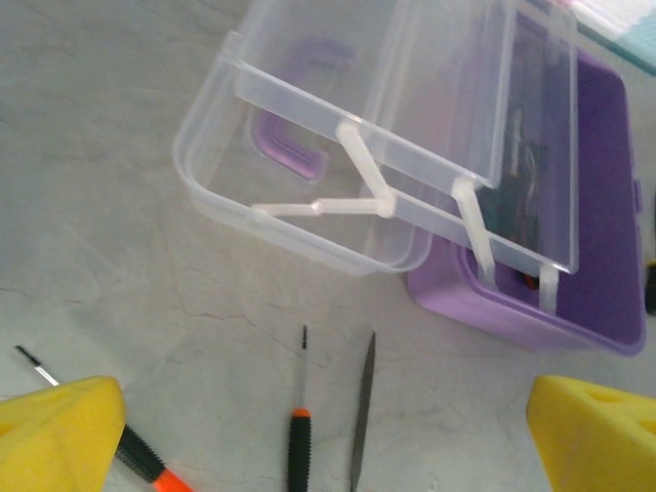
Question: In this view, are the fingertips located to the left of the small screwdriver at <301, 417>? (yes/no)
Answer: No.

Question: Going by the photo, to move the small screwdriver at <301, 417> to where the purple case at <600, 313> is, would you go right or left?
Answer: Right.

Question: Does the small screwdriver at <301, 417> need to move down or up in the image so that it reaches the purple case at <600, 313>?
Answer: Up.

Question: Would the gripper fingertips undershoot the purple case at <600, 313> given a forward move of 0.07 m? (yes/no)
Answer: Yes.

